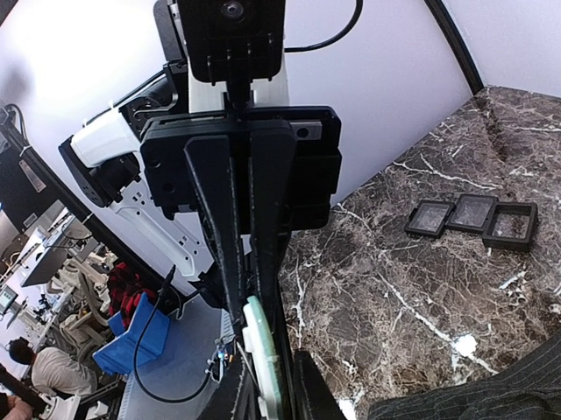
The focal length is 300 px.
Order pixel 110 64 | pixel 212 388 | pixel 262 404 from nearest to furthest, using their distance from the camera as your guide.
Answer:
pixel 262 404 → pixel 212 388 → pixel 110 64

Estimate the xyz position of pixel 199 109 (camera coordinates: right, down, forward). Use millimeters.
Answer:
(-40, -55, 154)

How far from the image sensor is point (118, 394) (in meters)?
0.646

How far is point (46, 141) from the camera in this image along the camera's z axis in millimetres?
588

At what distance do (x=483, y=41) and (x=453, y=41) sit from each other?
0.083 metres

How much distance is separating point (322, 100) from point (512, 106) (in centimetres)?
42.5

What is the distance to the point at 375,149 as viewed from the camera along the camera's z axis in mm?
661

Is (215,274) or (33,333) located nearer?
(215,274)

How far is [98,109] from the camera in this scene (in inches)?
22.72

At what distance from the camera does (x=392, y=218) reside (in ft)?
1.688

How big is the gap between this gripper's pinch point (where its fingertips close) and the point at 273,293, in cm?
2.4

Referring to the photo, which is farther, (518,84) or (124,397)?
(124,397)

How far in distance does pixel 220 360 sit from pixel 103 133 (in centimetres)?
44.7

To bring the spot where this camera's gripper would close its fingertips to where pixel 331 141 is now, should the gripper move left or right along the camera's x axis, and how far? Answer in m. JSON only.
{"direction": "right", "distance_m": 0.031}

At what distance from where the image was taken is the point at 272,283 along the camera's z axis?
9.9cm

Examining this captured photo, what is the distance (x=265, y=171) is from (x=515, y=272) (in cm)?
35.1

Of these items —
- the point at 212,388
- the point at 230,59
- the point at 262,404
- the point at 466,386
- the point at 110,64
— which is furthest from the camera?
the point at 110,64

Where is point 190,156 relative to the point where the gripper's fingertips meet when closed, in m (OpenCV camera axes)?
(-0.035, -0.075, 0.029)

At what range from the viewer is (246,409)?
0.061 meters

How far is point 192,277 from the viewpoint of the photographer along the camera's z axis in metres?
0.479

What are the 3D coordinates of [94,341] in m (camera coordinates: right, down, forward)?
(-1.545, 1.139, 2.119)

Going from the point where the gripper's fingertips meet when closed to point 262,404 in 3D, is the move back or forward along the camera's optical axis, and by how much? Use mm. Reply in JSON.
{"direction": "back", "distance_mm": 26}

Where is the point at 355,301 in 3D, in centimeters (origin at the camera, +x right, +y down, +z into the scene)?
(12.8, 14.0, 43.6)

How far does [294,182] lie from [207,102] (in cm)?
6.3

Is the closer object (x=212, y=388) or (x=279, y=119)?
(x=279, y=119)

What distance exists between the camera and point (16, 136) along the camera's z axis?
1.826 feet

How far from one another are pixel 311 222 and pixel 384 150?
1.872 ft
